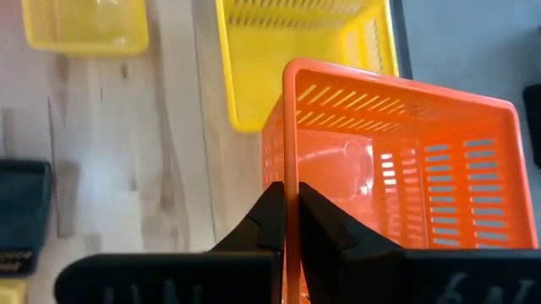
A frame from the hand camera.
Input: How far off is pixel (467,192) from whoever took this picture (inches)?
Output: ~6.9 inches
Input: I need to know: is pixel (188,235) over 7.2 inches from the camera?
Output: yes
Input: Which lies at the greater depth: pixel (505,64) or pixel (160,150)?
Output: pixel (505,64)
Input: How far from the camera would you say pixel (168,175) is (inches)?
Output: ~14.3 inches
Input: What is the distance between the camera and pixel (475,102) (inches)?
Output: ~5.7 inches
